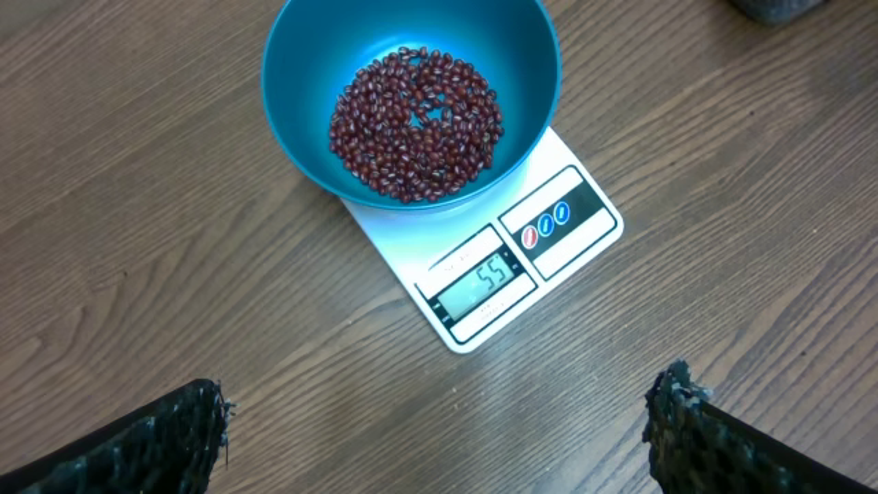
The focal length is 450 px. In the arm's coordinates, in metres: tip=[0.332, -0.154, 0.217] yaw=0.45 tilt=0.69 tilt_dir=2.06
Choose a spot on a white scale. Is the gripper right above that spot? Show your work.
White scale: pixel (480, 255)
Going straight down, the gripper lands at: (449, 369)
Error right in the picture ≈ 0.022 m
Error up in the picture ≈ 0.076 m
Picture right, in the arm's axes = (cos(yaw), sin(yaw)) = (cos(0.45), sin(0.45)) = (0.900, 0.435)
Picture up, in the arm's axes = (-sin(yaw), cos(yaw)) = (-0.435, 0.900)
Move = error right × picture right + error up × picture up = 0.022 × (0.900, 0.435) + 0.076 × (-0.435, 0.900) = (-0.013, 0.078) m
Goal = tip + move = (0.332, -0.154) + (-0.013, 0.078) = (0.319, -0.076) m
Length of the move = √((-0.013)² + 0.078²) = 0.079 m
Lined up (within 0.02 m)? 0.079 ≥ 0.02, so no
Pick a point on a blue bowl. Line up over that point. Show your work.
Blue bowl: pixel (331, 36)
Going straight down, the gripper lands at: (449, 369)
Error right in the picture ≈ -0.077 m
Error up in the picture ≈ 0.211 m
Picture right, in the arm's axes = (cos(yaw), sin(yaw)) = (cos(0.45), sin(0.45)) = (0.900, 0.435)
Picture up, in the arm's axes = (-sin(yaw), cos(yaw)) = (-0.435, 0.900)
Move = error right × picture right + error up × picture up = -0.077 × (0.900, 0.435) + 0.211 × (-0.435, 0.900) = (-0.161, 0.156) m
Goal = tip + move = (0.332, -0.154) + (-0.161, 0.156) = (0.171, 0.002) m
Length of the move = √((-0.161)² + 0.156²) = 0.224 m
Lined up already (within 0.02 m)? 0.224 ≥ 0.02, so no
